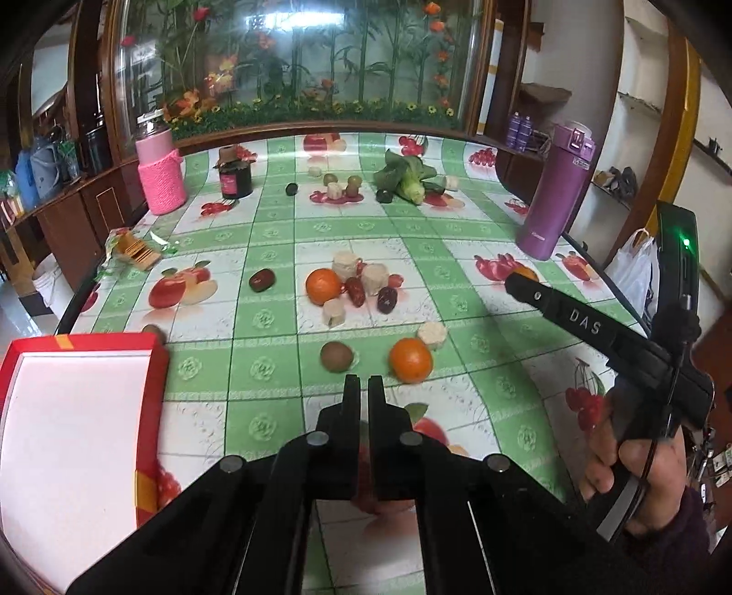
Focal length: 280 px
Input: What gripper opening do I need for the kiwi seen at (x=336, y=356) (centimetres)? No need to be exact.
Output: 3 centimetres
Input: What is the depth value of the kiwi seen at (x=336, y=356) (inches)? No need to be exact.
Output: 8 inches
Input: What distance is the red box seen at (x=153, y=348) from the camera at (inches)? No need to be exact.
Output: 7 inches
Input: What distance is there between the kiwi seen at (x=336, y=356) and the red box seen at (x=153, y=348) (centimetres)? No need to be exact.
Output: 15 centimetres
